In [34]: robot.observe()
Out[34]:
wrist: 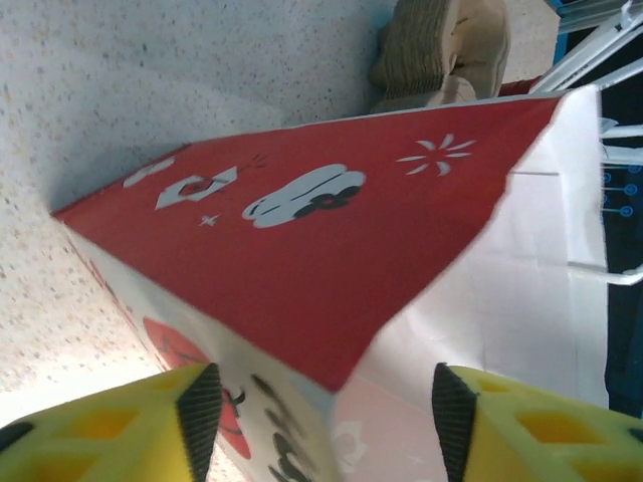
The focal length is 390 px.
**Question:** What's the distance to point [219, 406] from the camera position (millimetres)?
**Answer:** 92 millimeters

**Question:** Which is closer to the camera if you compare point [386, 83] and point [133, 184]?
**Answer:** point [133, 184]

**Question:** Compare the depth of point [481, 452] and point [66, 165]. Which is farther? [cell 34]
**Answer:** point [66, 165]

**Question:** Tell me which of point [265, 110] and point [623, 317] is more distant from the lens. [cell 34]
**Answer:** point [623, 317]

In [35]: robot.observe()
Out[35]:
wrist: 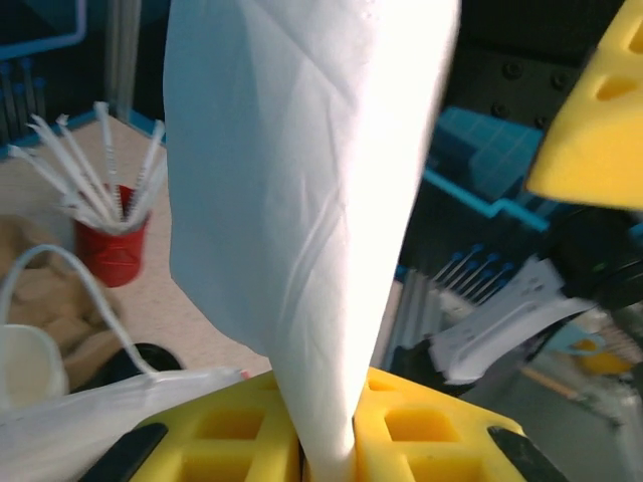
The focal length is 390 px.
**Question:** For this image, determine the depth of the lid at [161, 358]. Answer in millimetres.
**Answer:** 475 millimeters

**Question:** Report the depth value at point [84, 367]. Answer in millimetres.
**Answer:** 400 millimeters

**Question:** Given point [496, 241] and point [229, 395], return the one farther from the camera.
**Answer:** point [496, 241]

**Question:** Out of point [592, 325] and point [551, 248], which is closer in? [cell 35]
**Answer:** point [551, 248]

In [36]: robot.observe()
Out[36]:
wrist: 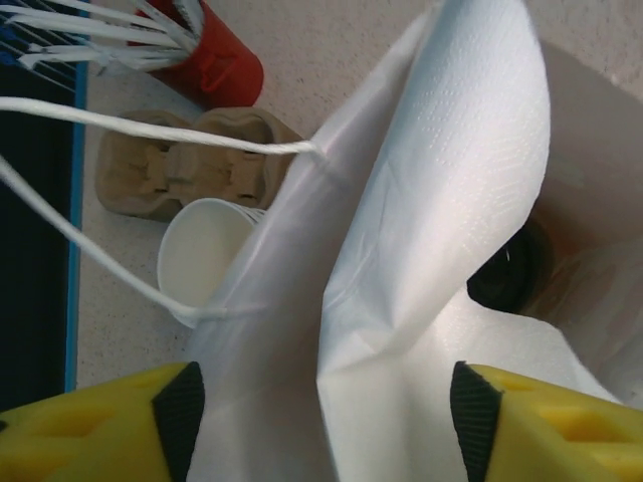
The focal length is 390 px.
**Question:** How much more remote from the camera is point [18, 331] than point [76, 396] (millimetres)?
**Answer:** 425 millimeters

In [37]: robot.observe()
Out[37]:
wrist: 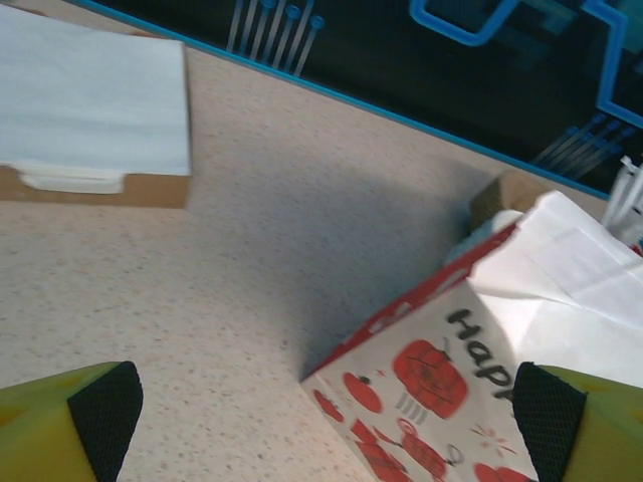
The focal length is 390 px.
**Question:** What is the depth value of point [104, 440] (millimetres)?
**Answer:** 80 millimeters

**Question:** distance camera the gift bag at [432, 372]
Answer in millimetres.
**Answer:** 217 millimeters

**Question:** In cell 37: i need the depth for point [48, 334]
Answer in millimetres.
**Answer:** 327 millimeters

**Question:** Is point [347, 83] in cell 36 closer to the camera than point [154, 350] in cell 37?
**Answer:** no

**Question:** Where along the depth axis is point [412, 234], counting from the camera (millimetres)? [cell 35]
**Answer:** 810 millimeters

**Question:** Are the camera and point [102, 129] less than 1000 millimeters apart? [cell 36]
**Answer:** yes

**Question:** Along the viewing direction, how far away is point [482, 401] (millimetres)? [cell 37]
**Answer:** 194 millimeters

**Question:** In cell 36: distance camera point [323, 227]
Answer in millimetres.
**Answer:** 176 millimeters

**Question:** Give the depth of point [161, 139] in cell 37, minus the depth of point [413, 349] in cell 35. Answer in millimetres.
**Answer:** -156 millimeters

